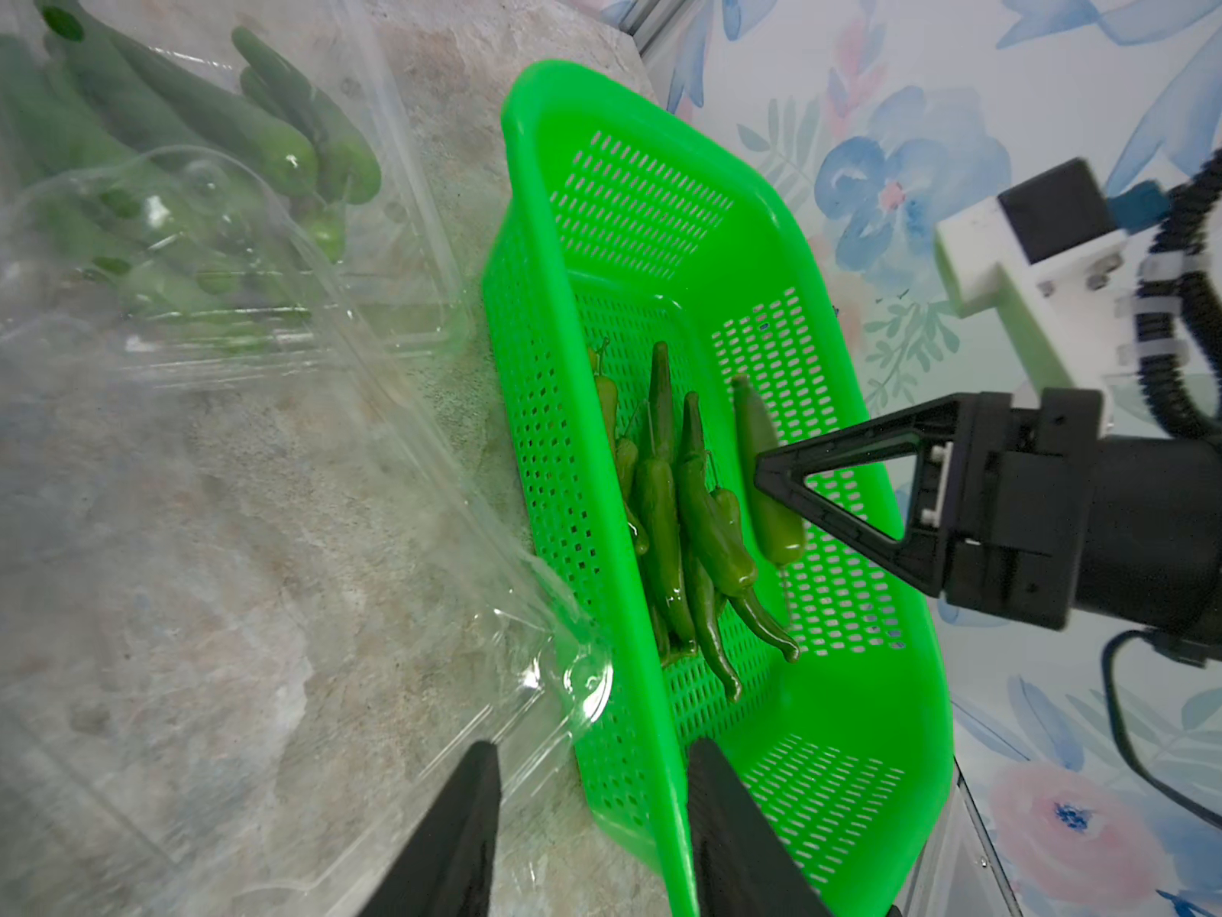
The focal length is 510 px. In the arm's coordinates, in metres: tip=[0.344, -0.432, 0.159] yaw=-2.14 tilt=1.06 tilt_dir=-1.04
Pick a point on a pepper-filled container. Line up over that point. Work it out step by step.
Pepper-filled container: at (257, 81)
Going straight down, the gripper lands at: (359, 735)
Offset right in the image ≈ -0.095 m
Offset up in the image ≈ 0.249 m
Image right, in the arm's axes = (cos(yaw), sin(yaw)) = (cos(-2.14), sin(-2.14)) = (-0.539, -0.842)
Image up, in the arm's axes = (-sin(yaw), cos(yaw)) = (0.842, -0.539)
Move = offset right · image right + offset up · image up = -0.095 · (-0.539, -0.842) + 0.249 · (0.842, -0.539) = (0.261, -0.054) m
New position = tip + move = (0.344, -0.432) + (0.261, -0.054) = (0.605, -0.486) m
Distance to move = √(0.261² + (-0.054)²) = 0.267 m
Lined up before moving (within 0.02 m)? 0.267 ≥ 0.02, so no
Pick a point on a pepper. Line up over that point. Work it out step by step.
Pepper: at (756, 616)
Going straight down, the gripper lands at: (359, 735)
Offset right in the image ≈ 0.200 m
Offset up in the image ≈ 0.055 m
Image right, in the arm's axes = (cos(yaw), sin(yaw)) = (cos(-2.14), sin(-2.14)) = (-0.539, -0.842)
Image up, in the arm's axes = (-sin(yaw), cos(yaw)) = (0.842, -0.539)
Move = offset right · image right + offset up · image up = 0.200 · (-0.539, -0.842) + 0.055 · (0.842, -0.539) = (-0.061, -0.198) m
New position = tip + move = (0.344, -0.432) + (-0.061, -0.198) = (0.283, -0.630) m
Distance to move = √((-0.061)² + (-0.198)²) = 0.207 m
Lined up before moving (within 0.02 m)? 0.207 ≥ 0.02, so no
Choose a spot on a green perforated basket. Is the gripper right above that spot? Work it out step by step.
Green perforated basket: at (649, 243)
Going straight down, the gripper lands at: (359, 735)
Offset right in the image ≈ 0.126 m
Offset up in the image ≈ 0.281 m
Image right, in the arm's axes = (cos(yaw), sin(yaw)) = (cos(-2.14), sin(-2.14)) = (-0.539, -0.842)
Image up, in the arm's axes = (-sin(yaw), cos(yaw)) = (0.842, -0.539)
Move = offset right · image right + offset up · image up = 0.126 · (-0.539, -0.842) + 0.281 · (0.842, -0.539) = (0.169, -0.258) m
New position = tip + move = (0.344, -0.432) + (0.169, -0.258) = (0.513, -0.690) m
Distance to move = √(0.169² + (-0.258)²) = 0.308 m
Lined up (within 0.02 m)? 0.308 ≥ 0.02, so no
